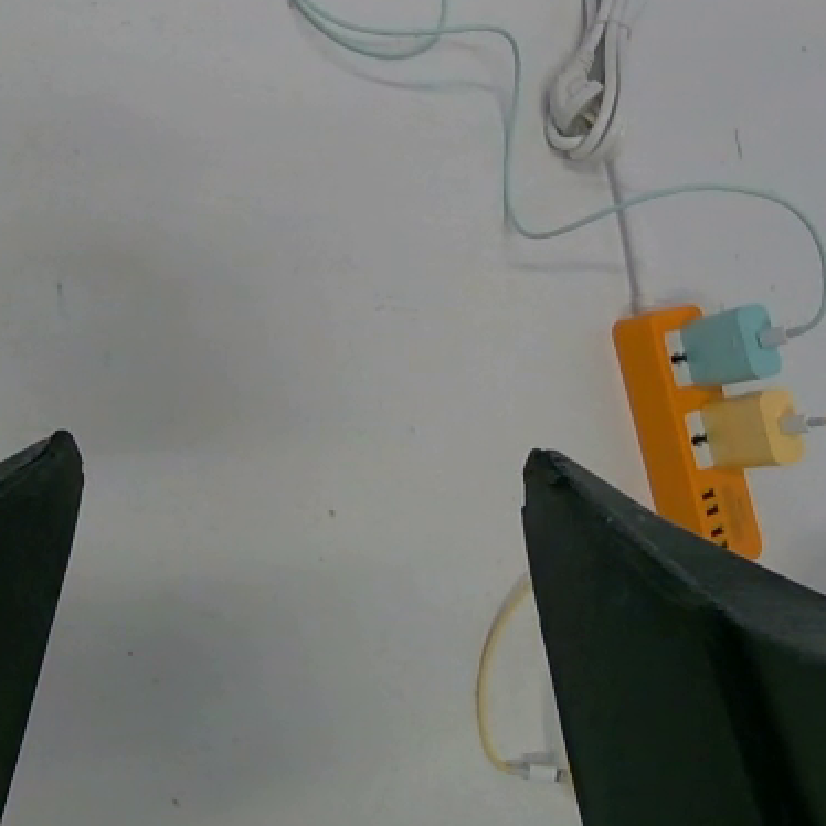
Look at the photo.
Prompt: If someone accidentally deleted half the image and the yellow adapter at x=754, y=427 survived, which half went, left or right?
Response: Left.

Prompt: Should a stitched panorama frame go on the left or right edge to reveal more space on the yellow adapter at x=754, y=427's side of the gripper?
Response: Right.

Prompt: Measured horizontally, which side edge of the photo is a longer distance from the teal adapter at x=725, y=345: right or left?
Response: Left.

